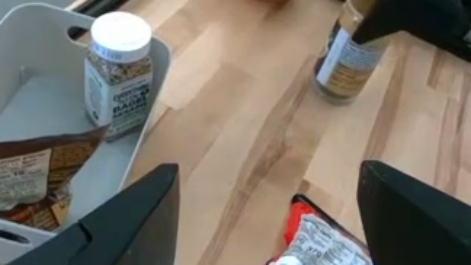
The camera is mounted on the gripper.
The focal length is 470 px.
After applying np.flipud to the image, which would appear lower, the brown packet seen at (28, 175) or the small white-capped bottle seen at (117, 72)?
the small white-capped bottle
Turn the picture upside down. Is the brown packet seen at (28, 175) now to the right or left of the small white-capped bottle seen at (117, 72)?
right
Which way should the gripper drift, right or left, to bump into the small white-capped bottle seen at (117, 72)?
left
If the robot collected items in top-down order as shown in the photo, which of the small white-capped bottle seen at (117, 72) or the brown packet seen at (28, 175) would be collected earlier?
the small white-capped bottle
